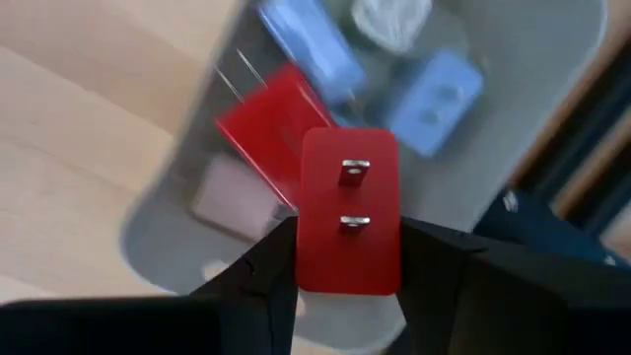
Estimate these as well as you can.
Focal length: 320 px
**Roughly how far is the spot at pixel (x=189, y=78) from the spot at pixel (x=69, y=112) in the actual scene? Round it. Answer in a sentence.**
That's roughly 8 cm.

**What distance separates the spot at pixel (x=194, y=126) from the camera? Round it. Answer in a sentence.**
I'd estimate 20 cm.

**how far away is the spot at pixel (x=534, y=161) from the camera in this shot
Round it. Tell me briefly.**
About 22 cm.

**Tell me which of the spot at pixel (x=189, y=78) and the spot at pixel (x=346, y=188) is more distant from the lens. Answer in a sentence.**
The farther one is the spot at pixel (x=189, y=78).

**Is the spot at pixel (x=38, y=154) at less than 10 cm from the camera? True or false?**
false

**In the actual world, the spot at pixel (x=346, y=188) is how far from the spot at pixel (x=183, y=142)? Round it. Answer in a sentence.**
I'd say 15 cm.

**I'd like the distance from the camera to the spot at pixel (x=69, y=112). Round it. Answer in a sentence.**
I'd say 19 cm.

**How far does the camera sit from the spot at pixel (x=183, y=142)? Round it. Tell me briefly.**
About 20 cm.

